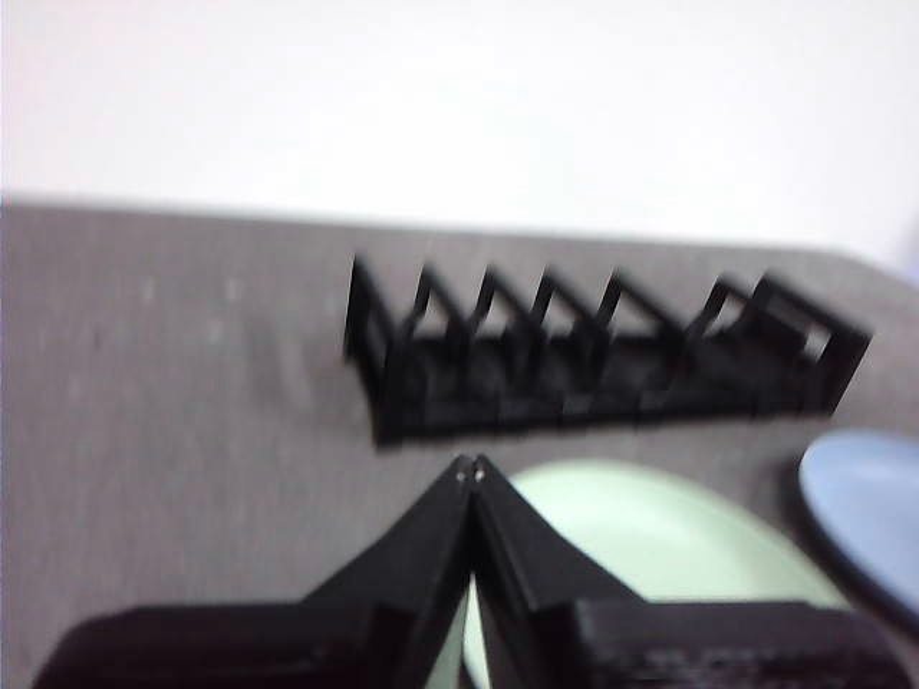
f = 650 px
Input: Side offset from my fingertips to the blue plate seen at <856, 474>? Report lengths in millimeters. Roughly is fine. Digits only. Use signs: + is left.
Output: -280
Input: How distant is the green plate seen at <671, 537> from the gripper fingertips? Report lengths in millimeters. Roughly is fine. Digits only.
Output: 286
Input: The black rack seen at <461, 379> closer than 500 millimeters to the fingertips? Answer yes or no.
Output: yes
